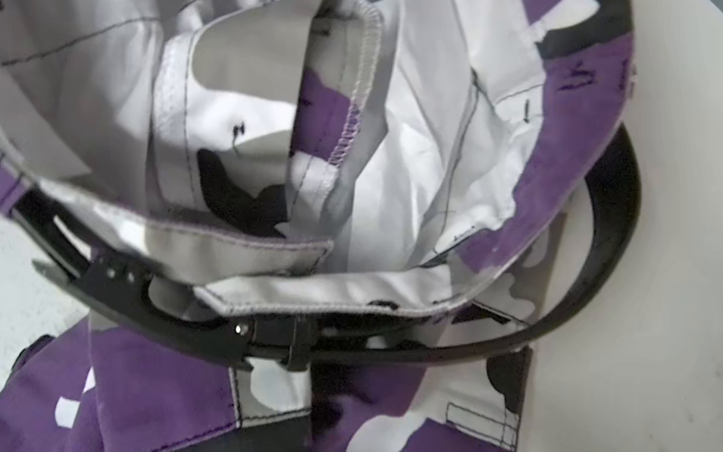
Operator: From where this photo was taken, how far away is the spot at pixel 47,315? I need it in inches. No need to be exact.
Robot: The depth is 9 inches.
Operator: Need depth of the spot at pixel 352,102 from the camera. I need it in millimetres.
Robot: Its depth is about 196 millimetres.
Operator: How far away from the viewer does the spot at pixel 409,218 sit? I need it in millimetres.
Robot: Close to 211 millimetres.
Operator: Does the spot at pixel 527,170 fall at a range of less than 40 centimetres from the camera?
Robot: Yes
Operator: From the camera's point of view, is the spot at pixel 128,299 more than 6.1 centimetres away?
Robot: Yes
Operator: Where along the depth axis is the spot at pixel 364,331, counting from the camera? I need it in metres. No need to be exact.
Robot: Its depth is about 0.19 metres.
